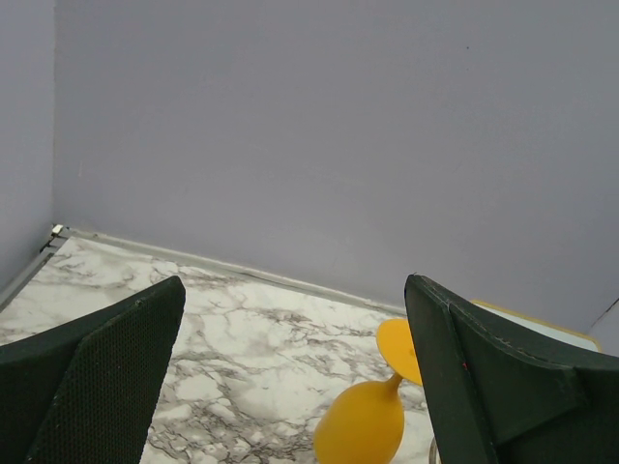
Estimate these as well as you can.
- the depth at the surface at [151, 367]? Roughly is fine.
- ~12 cm
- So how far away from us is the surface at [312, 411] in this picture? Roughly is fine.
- ~53 cm
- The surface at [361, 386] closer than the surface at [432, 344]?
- nope
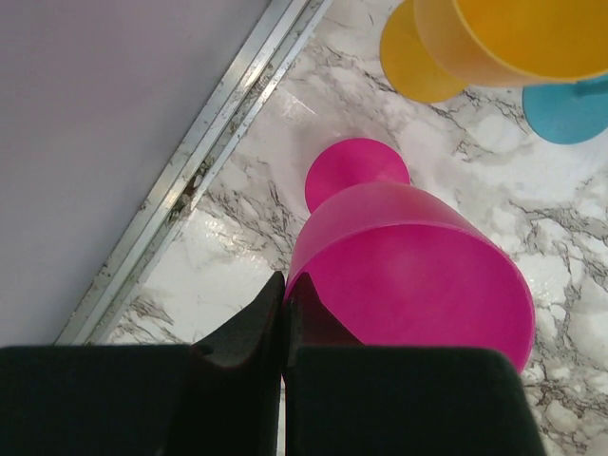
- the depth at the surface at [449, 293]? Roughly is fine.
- ~16 cm
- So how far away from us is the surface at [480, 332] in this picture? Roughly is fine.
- ~14 cm
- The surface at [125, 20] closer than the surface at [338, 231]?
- nope
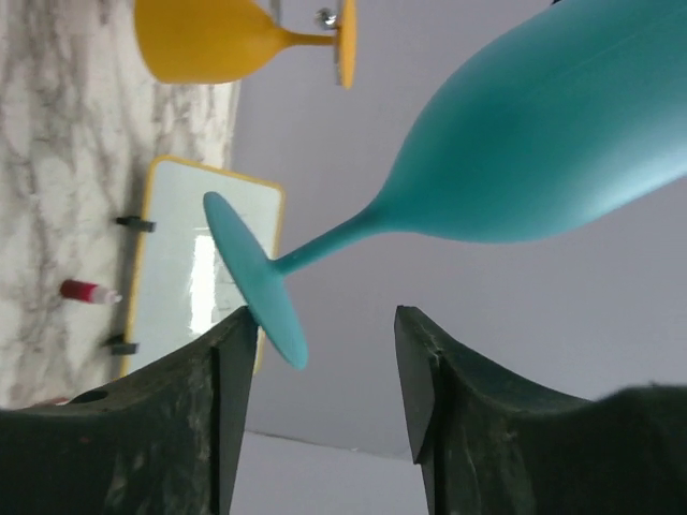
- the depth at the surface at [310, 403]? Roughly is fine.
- ~82 cm
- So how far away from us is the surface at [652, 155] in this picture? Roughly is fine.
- ~13 cm
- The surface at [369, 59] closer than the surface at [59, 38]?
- nope
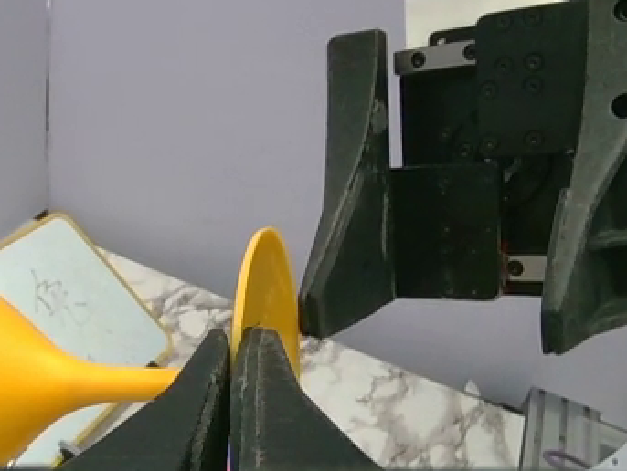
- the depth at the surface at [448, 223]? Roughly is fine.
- ~26 cm
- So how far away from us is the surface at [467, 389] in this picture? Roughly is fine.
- ~97 cm
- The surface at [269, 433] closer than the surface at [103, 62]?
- yep
